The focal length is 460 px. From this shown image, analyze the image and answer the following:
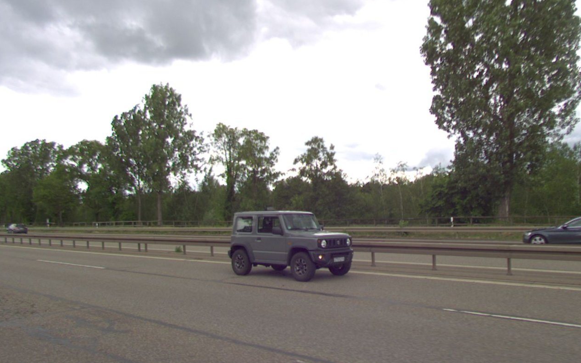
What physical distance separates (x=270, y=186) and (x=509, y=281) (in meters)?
43.4

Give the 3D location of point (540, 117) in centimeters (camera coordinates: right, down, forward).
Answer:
(1619, -404, 2920)

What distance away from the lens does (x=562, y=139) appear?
3164cm

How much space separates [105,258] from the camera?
20012 mm

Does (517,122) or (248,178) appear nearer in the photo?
(517,122)

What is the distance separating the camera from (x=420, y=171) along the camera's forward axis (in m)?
44.0

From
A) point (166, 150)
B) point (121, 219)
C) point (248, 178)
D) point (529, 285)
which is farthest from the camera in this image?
point (121, 219)

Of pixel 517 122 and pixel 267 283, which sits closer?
pixel 267 283

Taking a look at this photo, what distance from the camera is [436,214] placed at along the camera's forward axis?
3584 cm

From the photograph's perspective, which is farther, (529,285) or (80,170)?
(80,170)

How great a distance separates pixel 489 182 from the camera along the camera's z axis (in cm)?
3448

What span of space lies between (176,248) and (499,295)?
17.0 meters

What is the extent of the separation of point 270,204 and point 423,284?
44.1 metres

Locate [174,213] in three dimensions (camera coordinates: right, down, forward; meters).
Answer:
(-17.79, 4.88, 71.90)

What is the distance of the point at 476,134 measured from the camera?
32.3 meters

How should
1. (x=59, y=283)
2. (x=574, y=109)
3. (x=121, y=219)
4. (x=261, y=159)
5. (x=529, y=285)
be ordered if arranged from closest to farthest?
(x=529, y=285) < (x=59, y=283) < (x=574, y=109) < (x=261, y=159) < (x=121, y=219)

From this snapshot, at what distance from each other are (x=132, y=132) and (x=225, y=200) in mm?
16858

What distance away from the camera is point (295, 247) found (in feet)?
40.9

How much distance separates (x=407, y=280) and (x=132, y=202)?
2782 inches

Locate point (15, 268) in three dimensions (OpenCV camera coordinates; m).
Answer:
(-9.28, 2.87, 15.95)

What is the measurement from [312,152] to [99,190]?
41.5 metres

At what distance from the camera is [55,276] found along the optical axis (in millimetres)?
13133

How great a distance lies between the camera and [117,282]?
11.3 m
